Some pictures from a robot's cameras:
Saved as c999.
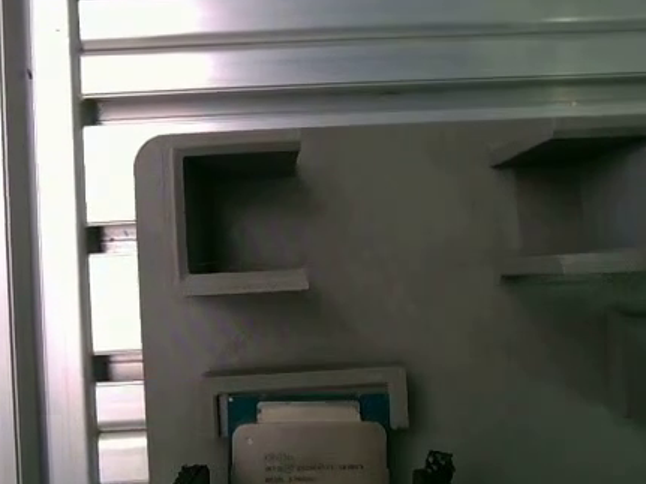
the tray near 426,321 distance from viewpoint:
7 inches
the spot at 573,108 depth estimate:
8 inches
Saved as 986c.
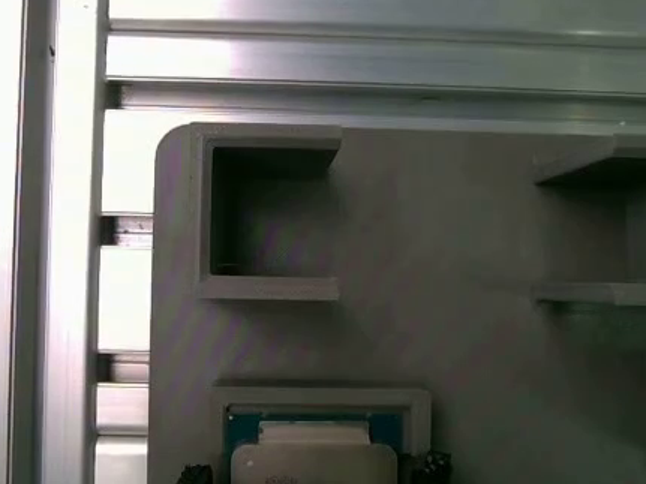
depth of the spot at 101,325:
7 inches
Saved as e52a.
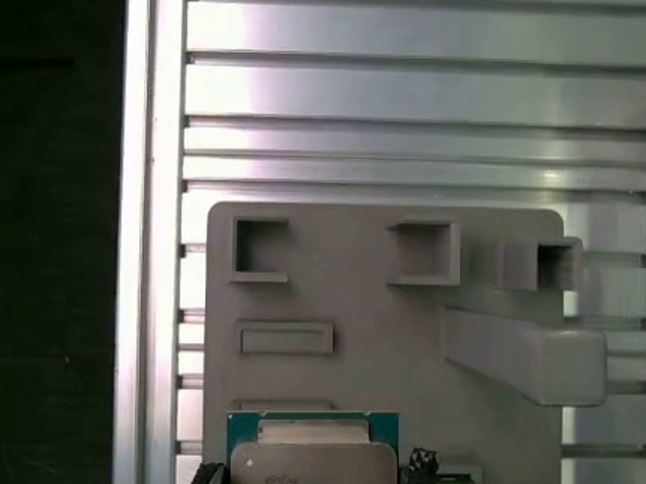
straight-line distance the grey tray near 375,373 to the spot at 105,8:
43 inches
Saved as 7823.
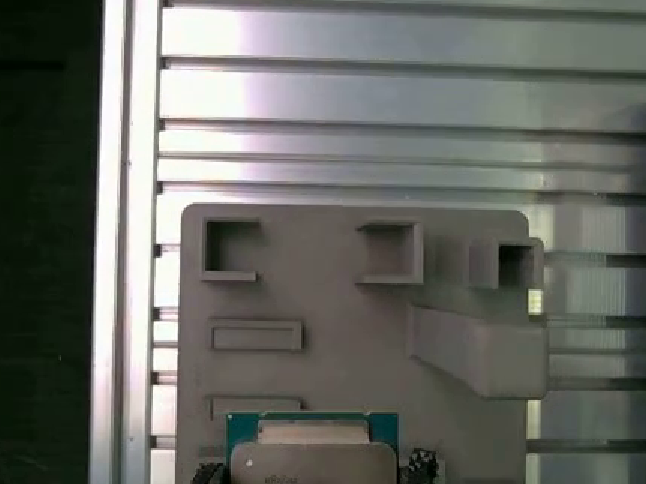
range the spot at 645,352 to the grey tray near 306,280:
9 inches
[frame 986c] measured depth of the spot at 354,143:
7 inches
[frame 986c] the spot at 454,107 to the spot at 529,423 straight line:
4 inches
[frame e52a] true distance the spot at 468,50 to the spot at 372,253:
6 inches
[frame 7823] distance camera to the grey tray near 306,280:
14 inches
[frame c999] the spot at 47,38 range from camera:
7 inches
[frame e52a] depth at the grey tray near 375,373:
14 inches
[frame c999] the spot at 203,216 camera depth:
6 inches
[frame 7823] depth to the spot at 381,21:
15 inches
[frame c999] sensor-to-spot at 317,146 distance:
7 inches
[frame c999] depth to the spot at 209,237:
7 inches
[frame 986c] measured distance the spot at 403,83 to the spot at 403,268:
2 inches
